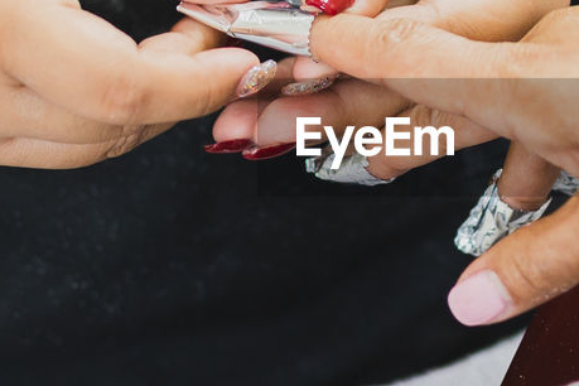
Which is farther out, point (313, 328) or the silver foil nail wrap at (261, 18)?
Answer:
point (313, 328)
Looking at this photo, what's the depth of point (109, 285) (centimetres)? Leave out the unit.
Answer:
55.2
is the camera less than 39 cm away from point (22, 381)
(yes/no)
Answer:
no
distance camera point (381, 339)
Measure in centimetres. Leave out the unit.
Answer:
58.3
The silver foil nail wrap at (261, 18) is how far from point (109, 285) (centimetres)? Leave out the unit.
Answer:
12.5
